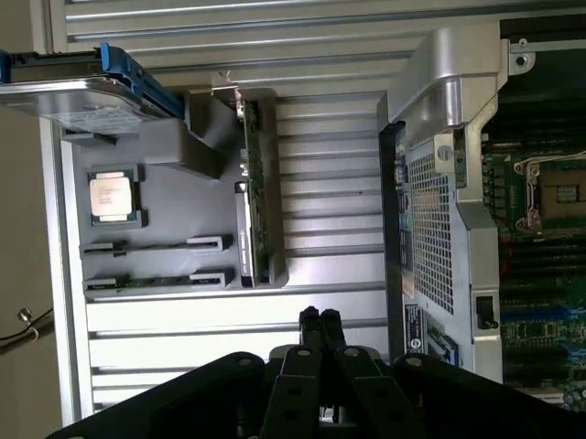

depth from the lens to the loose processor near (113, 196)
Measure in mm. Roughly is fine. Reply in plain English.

The scene depth at the loose processor near (113, 196) is 363 mm.

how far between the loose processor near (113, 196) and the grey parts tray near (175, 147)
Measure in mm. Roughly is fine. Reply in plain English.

Going straight from the loose processor near (113, 196) to the grey parts tray near (175, 147) covers 169 mm.

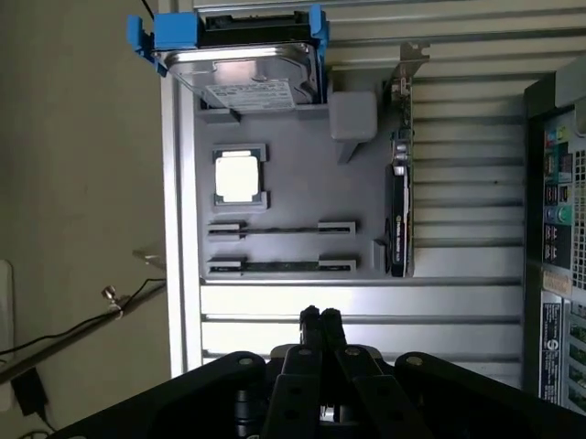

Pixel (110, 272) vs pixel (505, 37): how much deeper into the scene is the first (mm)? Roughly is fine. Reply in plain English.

The front-to-back separation from pixel (505, 37) back to pixel (110, 272) is 967 mm.

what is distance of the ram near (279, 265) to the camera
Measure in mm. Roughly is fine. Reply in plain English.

The z-distance from the camera to the ram near (279, 265) is 364 mm.

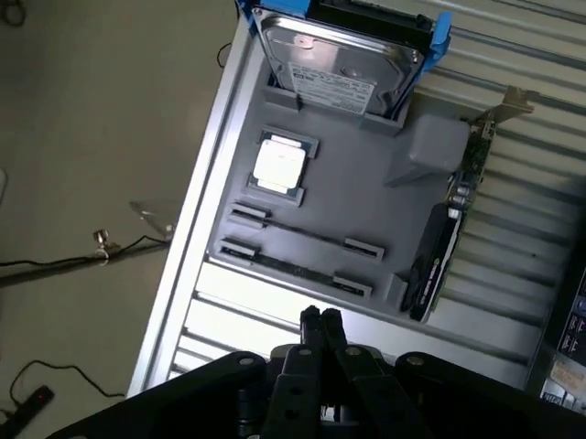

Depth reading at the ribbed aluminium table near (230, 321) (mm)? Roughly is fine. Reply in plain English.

The distance between the lens and the ribbed aluminium table near (230, 321) is 360 mm.

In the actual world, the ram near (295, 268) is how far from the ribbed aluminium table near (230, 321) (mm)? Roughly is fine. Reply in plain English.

The distance of the ram near (295, 268) from the ribbed aluminium table near (230, 321) is about 87 mm.

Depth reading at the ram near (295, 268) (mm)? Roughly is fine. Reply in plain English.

The range from the camera to the ram near (295, 268) is 344 mm.

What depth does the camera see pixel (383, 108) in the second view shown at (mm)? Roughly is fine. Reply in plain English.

The camera's distance to pixel (383, 108) in the second view shown comes out to 343 mm.

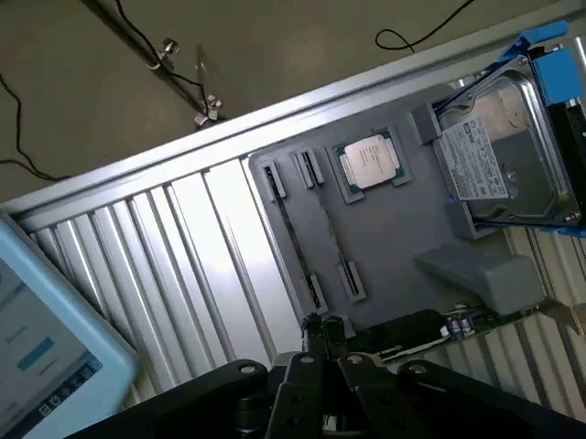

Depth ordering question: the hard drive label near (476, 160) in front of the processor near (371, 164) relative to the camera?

Yes

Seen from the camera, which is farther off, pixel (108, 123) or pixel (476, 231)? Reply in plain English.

Of pixel (108, 123) and pixel (476, 231), the one farther from the camera is pixel (108, 123).

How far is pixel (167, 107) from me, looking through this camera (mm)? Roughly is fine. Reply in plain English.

Pixel (167, 107) appears at a camera distance of 1191 mm.

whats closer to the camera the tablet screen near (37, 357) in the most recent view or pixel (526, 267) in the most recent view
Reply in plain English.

Between the tablet screen near (37, 357) in the most recent view and pixel (526, 267) in the most recent view, the one more in the foreground is pixel (526, 267) in the most recent view.

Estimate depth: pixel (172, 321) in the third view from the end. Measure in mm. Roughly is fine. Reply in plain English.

From where the picture was taken, pixel (172, 321) in the third view from the end is about 387 mm away.

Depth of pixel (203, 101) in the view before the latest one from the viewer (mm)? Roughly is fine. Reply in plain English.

Measured from the camera, pixel (203, 101) in the view before the latest one is 1230 mm away.

